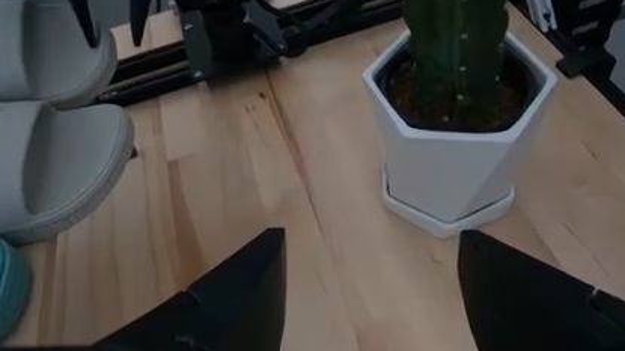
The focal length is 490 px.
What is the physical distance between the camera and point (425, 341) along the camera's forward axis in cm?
39.3

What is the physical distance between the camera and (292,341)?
1.357 ft

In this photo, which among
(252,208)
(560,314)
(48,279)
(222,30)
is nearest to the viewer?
(560,314)

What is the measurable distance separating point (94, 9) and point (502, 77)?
0.335m

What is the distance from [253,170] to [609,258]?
35.0 cm

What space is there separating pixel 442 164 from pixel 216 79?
14.50 inches

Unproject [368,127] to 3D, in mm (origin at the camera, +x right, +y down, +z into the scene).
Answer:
(63, -54, 544)

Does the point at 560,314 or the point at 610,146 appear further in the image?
the point at 610,146

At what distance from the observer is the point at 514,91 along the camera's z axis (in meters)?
0.373

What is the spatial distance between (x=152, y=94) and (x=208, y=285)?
60.3 cm

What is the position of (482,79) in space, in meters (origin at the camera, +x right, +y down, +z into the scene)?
(0.122, -0.069, 0.344)

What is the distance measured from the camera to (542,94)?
350 mm

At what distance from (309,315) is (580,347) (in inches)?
14.86

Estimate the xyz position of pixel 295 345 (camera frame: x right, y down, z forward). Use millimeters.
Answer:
(-14, 143, 410)

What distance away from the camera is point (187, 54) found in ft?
2.082

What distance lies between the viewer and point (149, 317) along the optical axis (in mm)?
68

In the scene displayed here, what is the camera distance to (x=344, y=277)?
0.440 meters

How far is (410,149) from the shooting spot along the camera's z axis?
36.0cm

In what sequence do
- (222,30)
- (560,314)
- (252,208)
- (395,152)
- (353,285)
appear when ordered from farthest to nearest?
1. (222,30)
2. (252,208)
3. (353,285)
4. (395,152)
5. (560,314)

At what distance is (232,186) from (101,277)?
0.514ft

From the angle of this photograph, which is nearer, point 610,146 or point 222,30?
point 610,146

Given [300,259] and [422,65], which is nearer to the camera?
[422,65]

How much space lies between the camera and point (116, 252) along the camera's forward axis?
19.66 inches
